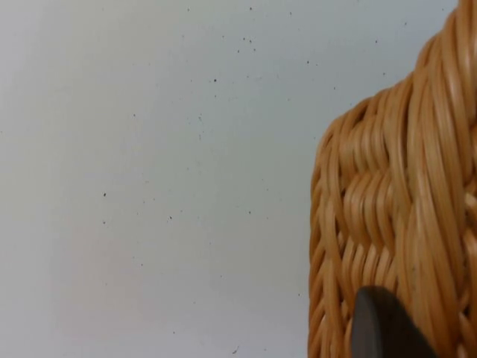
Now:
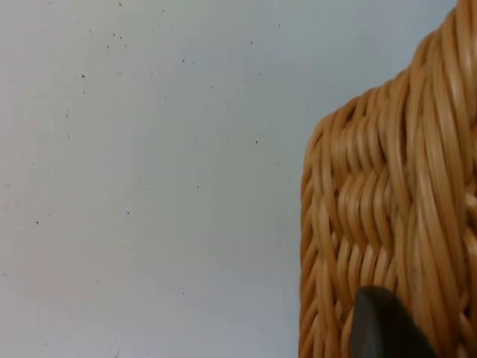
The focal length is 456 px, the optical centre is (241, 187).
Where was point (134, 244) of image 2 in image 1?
[257, 238]
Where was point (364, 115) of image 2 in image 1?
moved
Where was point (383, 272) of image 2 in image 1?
moved
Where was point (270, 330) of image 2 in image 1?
hidden
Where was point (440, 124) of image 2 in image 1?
moved
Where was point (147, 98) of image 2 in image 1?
[274, 94]
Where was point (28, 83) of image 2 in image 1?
[170, 80]
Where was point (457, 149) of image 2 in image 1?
moved
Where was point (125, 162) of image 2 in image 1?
[252, 157]
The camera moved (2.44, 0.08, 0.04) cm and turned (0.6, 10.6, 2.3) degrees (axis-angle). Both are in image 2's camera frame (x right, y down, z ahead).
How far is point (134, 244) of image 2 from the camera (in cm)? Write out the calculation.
Same point in image 1: (257, 238)
Lens distortion: small
Without the rotation = (257, 238) rotated by (-0.6, -10.6, -2.3) degrees = (174, 244)
Parallax in x = 174 - 134 = 40 px
Pixels from centre = 174 - 241 = -67 px
Depth = (focal length × move right - pixels from centre × move ahead) / parallax = (456 × 2.44 - (-67) × 0.04) / 40 = (1112.64 - (-2.68)) / 40 = 1115.32 / 40 = 27.9 cm
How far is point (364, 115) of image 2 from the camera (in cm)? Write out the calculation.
Same point in image 1: it moved, so can't triangulate
Estimated depth ≈ 15.1 cm
